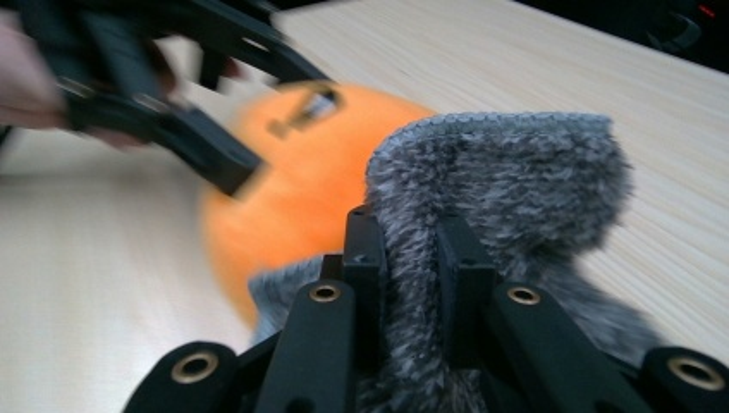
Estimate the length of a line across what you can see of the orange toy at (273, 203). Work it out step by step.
Physical span ≈ 9.6 cm
Edges: (220, 283), (354, 86)
Apparent span = √((354 - 220)² + (283 - 86)²) = 238 px
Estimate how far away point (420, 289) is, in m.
0.081
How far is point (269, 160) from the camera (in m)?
0.129
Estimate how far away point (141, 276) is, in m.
0.205
